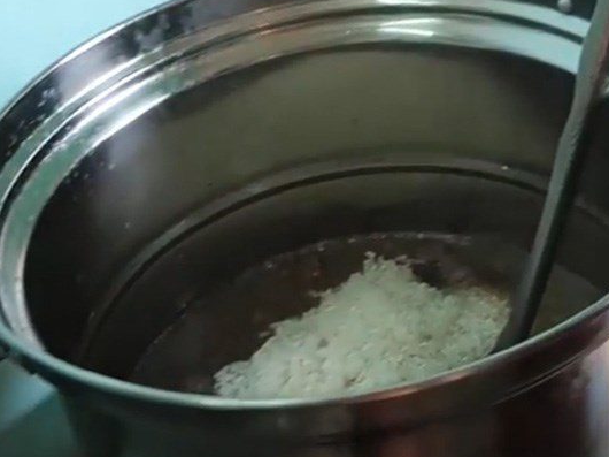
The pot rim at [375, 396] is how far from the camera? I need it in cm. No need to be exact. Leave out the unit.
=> 65
